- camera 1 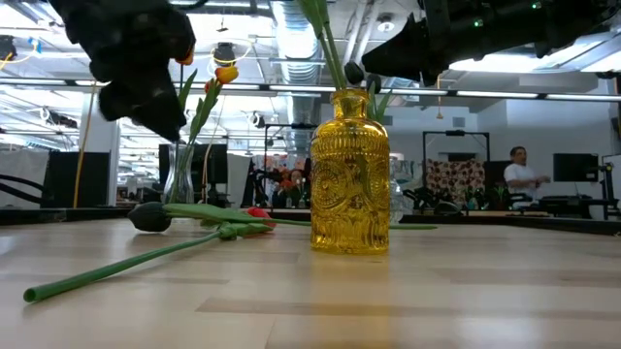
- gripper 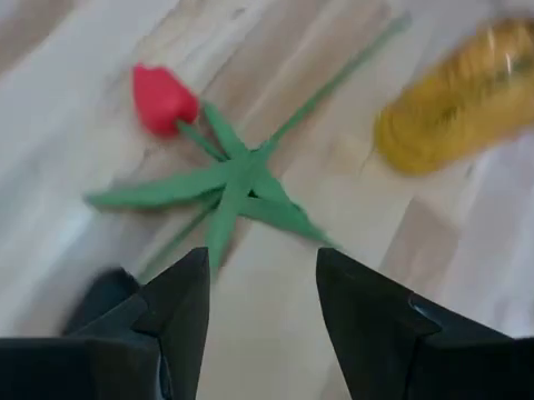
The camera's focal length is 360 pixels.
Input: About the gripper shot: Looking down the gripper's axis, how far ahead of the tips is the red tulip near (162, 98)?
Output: about 11.6 centimetres
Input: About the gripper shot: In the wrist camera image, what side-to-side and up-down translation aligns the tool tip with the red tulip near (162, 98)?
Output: left 4.9 centimetres and up 4.2 centimetres
